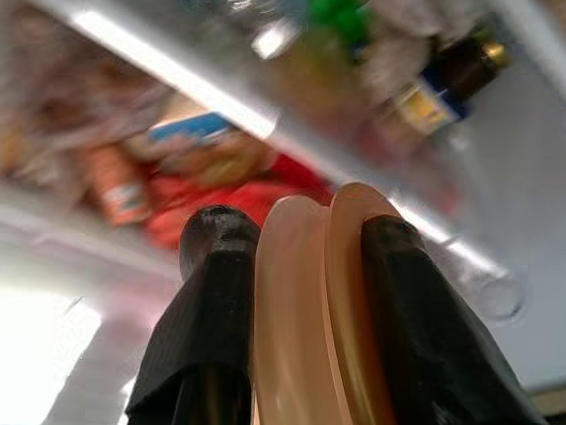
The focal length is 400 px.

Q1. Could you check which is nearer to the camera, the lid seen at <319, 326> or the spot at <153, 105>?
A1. The lid seen at <319, 326>.

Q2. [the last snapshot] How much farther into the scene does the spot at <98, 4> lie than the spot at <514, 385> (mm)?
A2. 161 mm.

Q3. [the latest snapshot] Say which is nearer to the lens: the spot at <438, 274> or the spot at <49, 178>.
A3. The spot at <438, 274>.

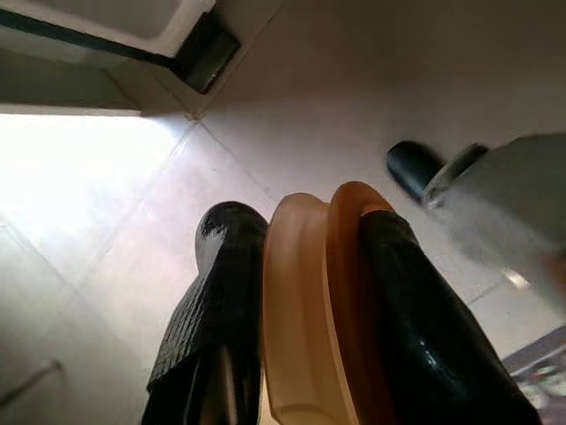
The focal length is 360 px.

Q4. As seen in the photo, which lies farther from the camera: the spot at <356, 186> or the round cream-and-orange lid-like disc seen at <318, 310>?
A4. The spot at <356, 186>.

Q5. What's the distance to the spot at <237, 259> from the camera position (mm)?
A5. 72 mm.

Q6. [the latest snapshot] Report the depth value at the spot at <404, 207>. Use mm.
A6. 624 mm.

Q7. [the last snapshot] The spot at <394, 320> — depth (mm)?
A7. 62 mm.

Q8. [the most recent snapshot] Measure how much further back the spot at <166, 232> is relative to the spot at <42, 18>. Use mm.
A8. 376 mm.

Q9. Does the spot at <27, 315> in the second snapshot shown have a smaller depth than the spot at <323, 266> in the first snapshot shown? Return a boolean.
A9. False

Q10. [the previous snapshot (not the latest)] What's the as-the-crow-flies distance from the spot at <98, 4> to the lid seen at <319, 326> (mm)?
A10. 227 mm.

